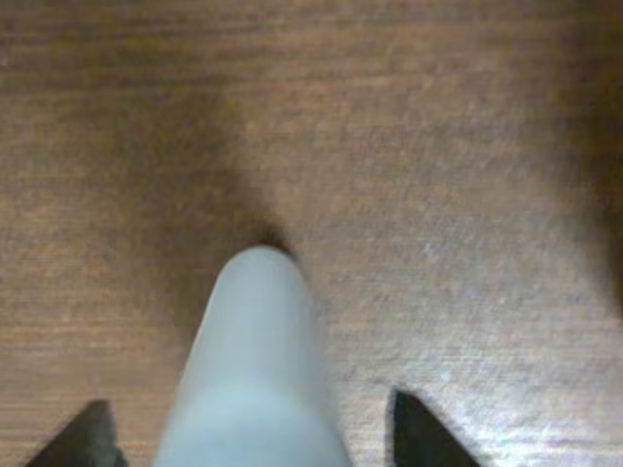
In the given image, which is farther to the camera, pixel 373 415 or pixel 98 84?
pixel 373 415

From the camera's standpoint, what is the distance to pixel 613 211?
16.4 cm

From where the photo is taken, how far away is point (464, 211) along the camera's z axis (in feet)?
0.528

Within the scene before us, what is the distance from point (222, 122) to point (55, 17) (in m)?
0.052

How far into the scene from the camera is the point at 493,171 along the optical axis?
6.28 inches

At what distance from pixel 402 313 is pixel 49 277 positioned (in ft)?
0.321

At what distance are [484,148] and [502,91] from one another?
1.5 cm

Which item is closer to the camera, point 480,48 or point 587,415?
point 480,48

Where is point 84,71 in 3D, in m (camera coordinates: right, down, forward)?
(-0.060, -0.043, 0.147)

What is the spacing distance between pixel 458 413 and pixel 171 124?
0.368 feet

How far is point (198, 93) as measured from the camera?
15.1cm

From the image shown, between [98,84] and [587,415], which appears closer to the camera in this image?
[98,84]

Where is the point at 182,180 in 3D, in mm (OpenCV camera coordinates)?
(-35, -14, 155)

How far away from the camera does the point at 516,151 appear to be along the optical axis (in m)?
0.159

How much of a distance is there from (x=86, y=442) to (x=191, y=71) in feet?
0.336

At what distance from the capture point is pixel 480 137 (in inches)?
6.20

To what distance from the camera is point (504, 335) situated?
16.9 centimetres

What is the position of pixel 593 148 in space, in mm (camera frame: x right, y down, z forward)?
(70, -22, 160)

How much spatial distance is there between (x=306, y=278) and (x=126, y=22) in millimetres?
83

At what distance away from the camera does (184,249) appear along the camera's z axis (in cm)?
15.8

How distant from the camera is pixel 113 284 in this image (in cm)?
15.9
